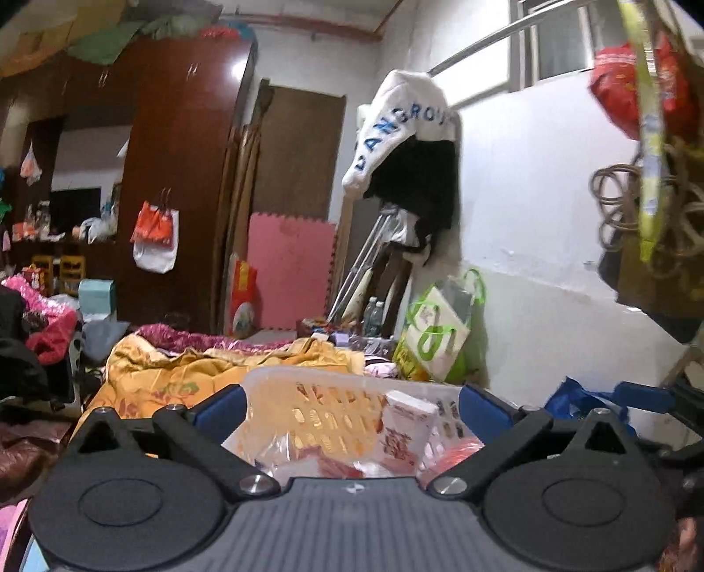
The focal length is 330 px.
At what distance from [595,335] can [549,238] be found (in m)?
0.314

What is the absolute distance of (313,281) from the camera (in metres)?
2.747

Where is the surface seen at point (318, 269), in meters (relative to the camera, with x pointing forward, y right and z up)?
(2.735, -0.283, 0.368)

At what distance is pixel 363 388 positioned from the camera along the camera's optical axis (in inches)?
12.19

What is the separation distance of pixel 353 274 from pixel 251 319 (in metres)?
1.047

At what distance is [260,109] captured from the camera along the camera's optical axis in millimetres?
2298

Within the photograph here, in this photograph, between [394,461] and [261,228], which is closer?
[394,461]

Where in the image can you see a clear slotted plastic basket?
(308,384)

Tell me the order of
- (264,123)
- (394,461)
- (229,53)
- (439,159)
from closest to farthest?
(394,461) < (439,159) < (229,53) < (264,123)

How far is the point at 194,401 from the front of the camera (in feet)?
2.537

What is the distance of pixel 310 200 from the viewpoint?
2673 millimetres

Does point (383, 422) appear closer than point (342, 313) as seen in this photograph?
Yes

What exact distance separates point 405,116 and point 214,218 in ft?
4.916

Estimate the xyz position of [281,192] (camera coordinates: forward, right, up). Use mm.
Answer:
(2571, -590, 1010)

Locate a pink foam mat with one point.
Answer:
(290,268)

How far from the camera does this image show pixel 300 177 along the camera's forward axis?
101.77 inches

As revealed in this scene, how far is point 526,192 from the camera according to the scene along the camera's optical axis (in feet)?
2.874

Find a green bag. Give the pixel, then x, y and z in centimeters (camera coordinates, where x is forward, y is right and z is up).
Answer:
(440,334), at (100.3, 27.8, -6.8)

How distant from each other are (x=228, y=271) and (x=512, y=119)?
2103 millimetres

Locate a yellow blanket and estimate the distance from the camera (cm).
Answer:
(175, 374), 89.8 cm

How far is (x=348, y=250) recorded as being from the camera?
272.0 centimetres
